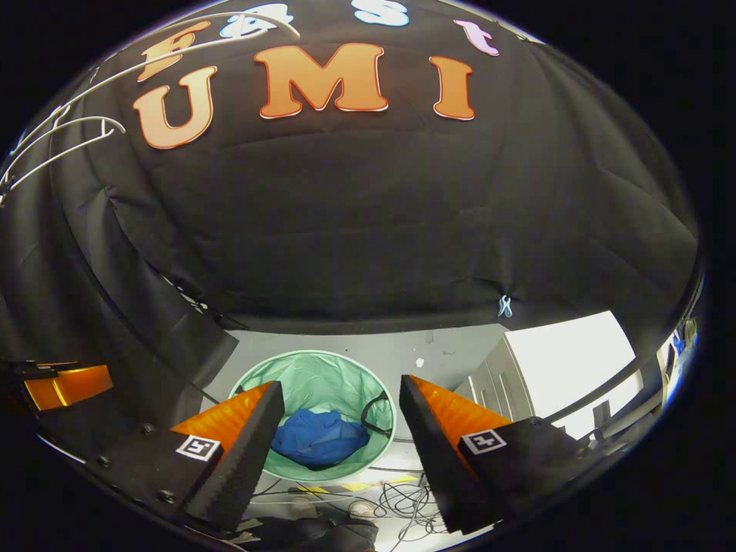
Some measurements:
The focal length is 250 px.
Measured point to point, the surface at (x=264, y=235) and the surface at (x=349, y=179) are 357 millimeters apart.
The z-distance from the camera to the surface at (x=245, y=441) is 69 millimeters.
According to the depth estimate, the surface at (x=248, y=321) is 1077 millimeters from the camera.
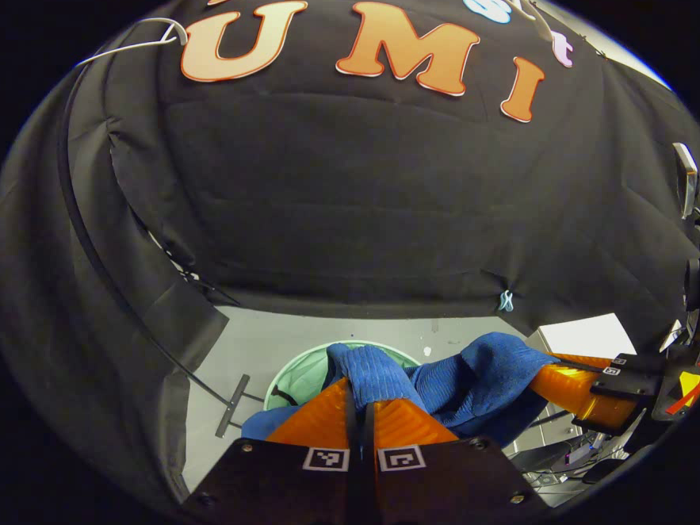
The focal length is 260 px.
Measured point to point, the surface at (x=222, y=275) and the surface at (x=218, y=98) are 715 millimeters apart.
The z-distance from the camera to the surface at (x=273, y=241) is 800 millimeters.
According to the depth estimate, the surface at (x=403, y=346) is 1042 millimeters from the camera.
